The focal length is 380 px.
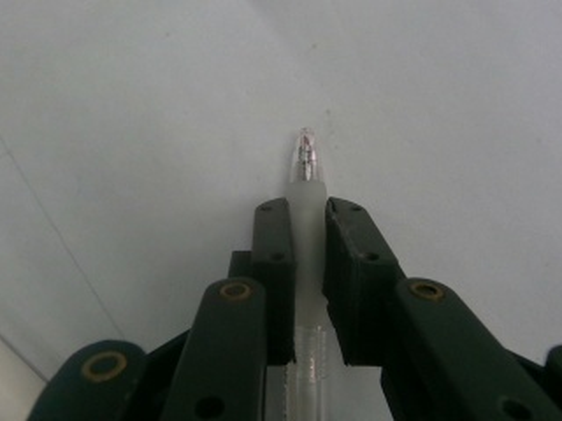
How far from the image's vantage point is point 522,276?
115 mm

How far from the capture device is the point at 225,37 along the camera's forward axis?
120mm

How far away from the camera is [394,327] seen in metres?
0.07

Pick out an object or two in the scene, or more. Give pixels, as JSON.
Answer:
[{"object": "clear pen", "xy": [306, 162]}]

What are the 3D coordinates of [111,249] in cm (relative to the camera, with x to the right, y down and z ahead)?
(-5.0, 1.2, 11.2)

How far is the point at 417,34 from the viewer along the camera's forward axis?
122mm

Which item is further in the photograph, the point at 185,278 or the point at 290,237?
the point at 185,278

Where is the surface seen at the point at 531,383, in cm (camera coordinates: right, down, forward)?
(3.2, 2.2, 5.0)

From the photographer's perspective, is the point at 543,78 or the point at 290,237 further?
the point at 543,78

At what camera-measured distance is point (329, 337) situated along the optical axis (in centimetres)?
8.8

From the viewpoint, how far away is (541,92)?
122mm

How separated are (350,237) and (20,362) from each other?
10.1 centimetres

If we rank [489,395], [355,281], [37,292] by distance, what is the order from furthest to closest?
[37,292] → [355,281] → [489,395]

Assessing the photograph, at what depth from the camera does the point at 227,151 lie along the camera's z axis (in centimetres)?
11.6

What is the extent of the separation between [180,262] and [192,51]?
6.6 centimetres

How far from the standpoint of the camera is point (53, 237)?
0.11 meters

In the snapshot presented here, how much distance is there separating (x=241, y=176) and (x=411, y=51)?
0.221 ft
